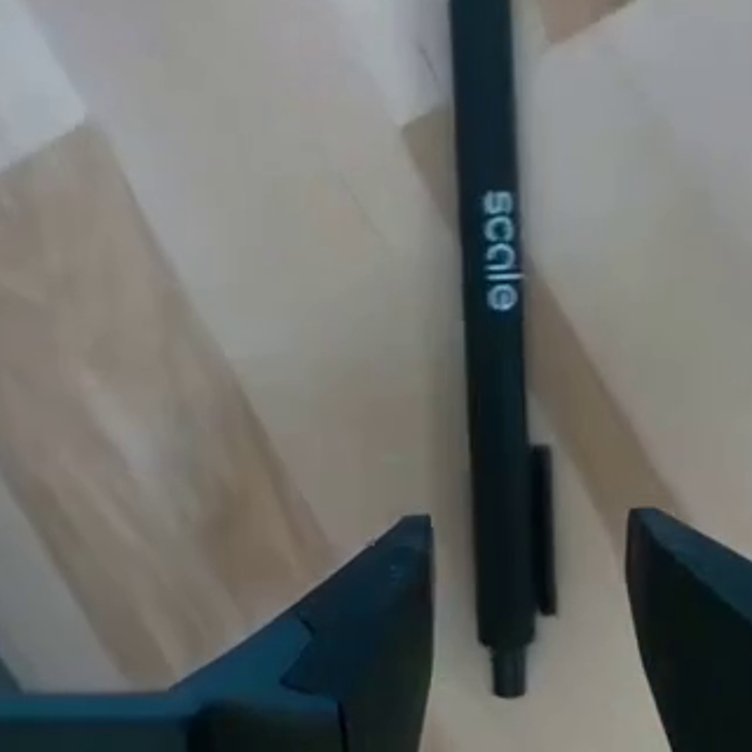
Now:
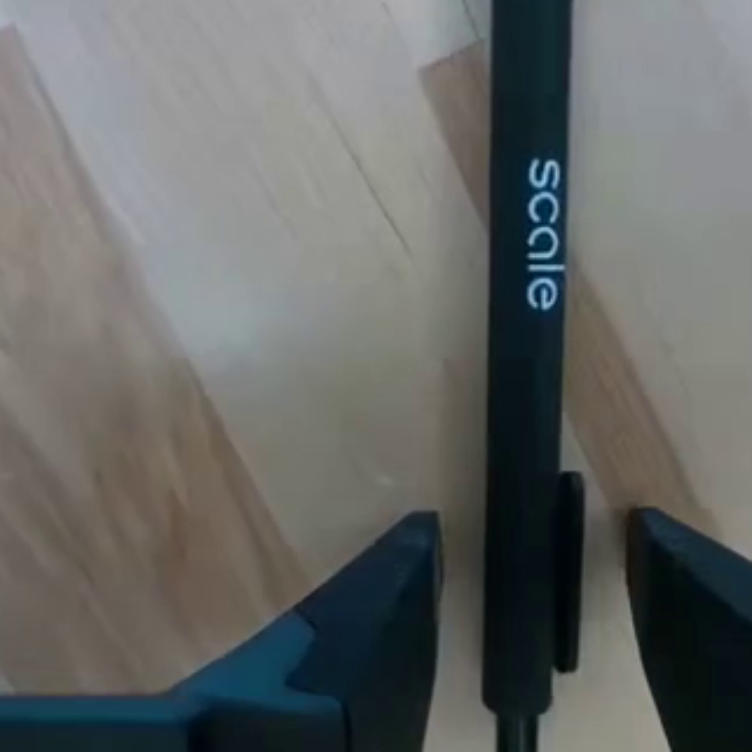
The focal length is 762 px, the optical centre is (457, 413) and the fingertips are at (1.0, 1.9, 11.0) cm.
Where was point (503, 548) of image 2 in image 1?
[486, 509]
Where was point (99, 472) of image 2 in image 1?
[165, 465]
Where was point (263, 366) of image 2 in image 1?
[291, 372]
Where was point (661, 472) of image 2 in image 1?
[615, 445]
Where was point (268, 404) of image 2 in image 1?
[296, 401]
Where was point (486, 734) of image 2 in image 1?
[482, 669]
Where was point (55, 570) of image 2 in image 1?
[133, 544]
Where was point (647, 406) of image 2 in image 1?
[600, 391]
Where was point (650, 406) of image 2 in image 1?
[602, 391]
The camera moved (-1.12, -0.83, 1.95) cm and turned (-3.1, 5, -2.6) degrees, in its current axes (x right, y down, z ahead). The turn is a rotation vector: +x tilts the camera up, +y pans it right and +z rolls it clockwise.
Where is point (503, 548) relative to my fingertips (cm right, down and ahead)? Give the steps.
Same point in image 1: (486, 509)
Lens distortion: small
With the camera's turn undone = (486, 509) rotated by (3.1, -5, 2.6) degrees = (416, 467)
Shift in x = 416 - 503 = -87 px
Pixels from centre = 416 - 457 = -41 px
Depth = (focal length * move right - pixels from centre * move ahead) / shift = (762 * (-1.12) - (-41) * 1.95) / (-87) = (-853.44 - (-79.95)) / (-87) = -773.49 / (-87) = 8.9 cm
Right of the camera = (x - centre x) * depth / focal length = (503 - 457) * 8.9 / 762 = 0.5 cm
Down from the camera = (y - centre y) * depth / focal length = (548 - 413) * 8.9 / 762 = 1.6 cm
Offset = (right, down, depth) - fingertips = (0.5, 1.6, 8.9) - (1.0, 1.9, 11.0) = (-0.5, -0.3, -2.1) cm
If I closed now, would that point be between the fingertips? maybe
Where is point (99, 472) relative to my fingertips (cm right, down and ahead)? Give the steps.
Same point in image 1: (165, 465)
Lens distortion: small
With the camera's turn undone = (165, 465) rotated by (3.1, -5, 2.6) degrees = (85, 410)
Shift in y = 410 - 472 = -62 px
Pixels from centre = 410 - 413 = -3 px
Depth = (focal length * move down - pixels from centre * move ahead) / shift = (762 * (-0.83) - (-3) * 1.95) / (-62) = (-632.46 - (-5.85)) / (-62) = -626.61 / (-62) = 10.1 cm
Right of the camera = (x - centre x) * depth / focal length = (99 - 457) * 10.1 / 762 = -4.7 cm
Down from the camera = (y - centre y) * depth / focal length = (472 - 413) * 10.1 / 762 = 0.8 cm
Offset = (right, down, depth) - fingertips = (-4.7, 0.8, 10.1) - (1.0, 1.9, 11.0) = (-5.7, -1.1, -0.9) cm
If I closed now, would that point be between the fingertips? no
